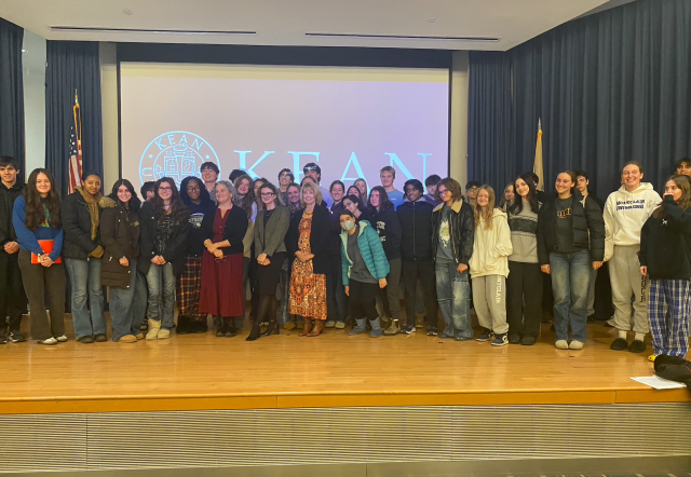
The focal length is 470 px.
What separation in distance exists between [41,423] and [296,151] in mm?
4154

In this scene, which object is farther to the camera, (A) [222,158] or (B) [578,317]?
(A) [222,158]

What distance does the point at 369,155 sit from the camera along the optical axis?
20.1ft

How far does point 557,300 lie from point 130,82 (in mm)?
5496

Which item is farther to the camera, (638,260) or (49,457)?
(638,260)

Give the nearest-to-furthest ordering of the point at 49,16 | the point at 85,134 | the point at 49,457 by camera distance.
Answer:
the point at 49,457 < the point at 49,16 < the point at 85,134

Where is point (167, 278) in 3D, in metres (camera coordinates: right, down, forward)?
(-1.62, 0.37, 4.33)

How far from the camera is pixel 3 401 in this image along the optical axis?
2.69 m

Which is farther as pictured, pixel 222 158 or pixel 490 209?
pixel 222 158

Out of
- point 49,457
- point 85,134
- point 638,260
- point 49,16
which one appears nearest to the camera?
point 49,457

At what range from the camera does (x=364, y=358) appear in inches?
144

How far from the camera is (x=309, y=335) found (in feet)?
14.5

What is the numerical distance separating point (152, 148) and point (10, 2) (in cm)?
197

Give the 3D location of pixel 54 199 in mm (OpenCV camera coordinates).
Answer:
(-2512, -340, 4094)

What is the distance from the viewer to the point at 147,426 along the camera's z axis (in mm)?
2721

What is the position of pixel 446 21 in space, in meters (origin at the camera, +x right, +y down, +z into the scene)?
(1.07, -2.32, 5.05)

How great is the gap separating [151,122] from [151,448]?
14.5 ft

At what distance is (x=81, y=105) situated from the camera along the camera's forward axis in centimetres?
578

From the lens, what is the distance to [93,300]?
13.7ft

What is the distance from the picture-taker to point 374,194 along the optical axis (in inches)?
179

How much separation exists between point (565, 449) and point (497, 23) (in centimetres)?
426

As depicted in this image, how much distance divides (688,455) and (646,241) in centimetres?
149

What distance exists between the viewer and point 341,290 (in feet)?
15.3
